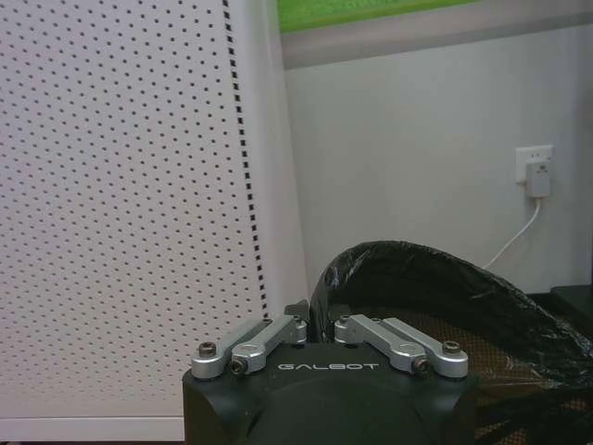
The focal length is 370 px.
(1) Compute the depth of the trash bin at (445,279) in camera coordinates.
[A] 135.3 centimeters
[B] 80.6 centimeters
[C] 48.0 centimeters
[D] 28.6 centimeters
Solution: [D] 28.6 centimeters
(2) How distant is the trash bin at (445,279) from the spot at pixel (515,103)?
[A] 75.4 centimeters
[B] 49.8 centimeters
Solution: [A] 75.4 centimeters
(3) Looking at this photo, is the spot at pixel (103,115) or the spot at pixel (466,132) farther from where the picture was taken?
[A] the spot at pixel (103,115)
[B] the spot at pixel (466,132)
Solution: [B] the spot at pixel (466,132)
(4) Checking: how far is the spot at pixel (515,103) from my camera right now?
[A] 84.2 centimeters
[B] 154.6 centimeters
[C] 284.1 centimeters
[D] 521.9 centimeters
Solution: [A] 84.2 centimeters
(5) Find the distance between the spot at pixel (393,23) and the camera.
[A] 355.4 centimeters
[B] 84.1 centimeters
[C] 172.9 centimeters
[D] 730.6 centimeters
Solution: [B] 84.1 centimeters
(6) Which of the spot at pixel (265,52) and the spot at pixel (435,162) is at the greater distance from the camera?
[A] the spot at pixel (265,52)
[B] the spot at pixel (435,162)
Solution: [B] the spot at pixel (435,162)
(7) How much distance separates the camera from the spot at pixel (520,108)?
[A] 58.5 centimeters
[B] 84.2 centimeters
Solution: [B] 84.2 centimeters
